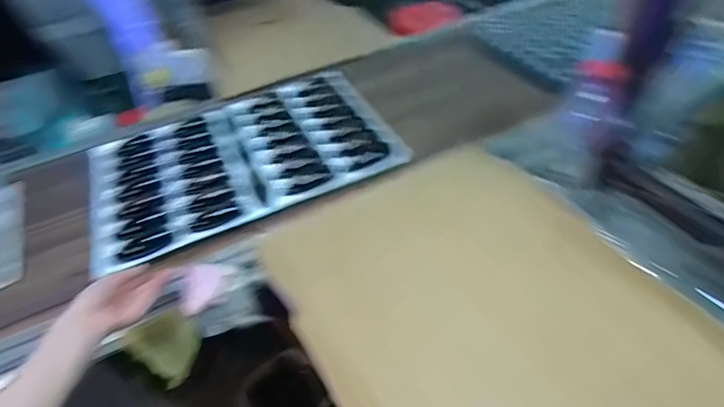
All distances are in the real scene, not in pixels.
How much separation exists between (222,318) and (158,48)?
0.704m

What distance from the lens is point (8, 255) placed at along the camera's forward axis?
710mm

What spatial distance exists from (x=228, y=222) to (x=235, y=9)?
2.697ft

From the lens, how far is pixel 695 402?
0.600 m

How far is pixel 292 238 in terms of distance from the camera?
2.190ft

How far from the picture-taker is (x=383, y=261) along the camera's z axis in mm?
696

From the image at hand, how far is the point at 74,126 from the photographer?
1.203 meters

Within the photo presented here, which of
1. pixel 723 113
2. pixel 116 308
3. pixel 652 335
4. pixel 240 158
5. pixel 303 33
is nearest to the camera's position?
pixel 116 308

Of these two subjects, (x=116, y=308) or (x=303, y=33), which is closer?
(x=116, y=308)

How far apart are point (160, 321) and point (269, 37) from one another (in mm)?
928

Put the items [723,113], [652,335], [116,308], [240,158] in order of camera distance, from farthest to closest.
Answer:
1. [723,113]
2. [240,158]
3. [652,335]
4. [116,308]

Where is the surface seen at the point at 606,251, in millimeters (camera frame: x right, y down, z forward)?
(415, 81, 707)

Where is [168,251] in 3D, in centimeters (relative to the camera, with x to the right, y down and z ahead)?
(-30.8, 7.7, 66.3)

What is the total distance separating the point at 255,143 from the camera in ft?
2.729

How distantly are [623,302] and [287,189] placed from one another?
59.2 cm

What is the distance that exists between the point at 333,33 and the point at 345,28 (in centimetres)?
6.0

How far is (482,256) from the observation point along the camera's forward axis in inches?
28.68

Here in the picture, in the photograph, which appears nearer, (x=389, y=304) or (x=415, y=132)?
(x=389, y=304)

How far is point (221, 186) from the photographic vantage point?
2.436ft

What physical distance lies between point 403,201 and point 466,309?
0.742 ft

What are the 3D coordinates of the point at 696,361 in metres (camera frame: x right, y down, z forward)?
(0.498, 0.234, 0.619)

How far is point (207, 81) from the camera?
107.2cm

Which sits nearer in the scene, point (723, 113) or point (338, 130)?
point (338, 130)
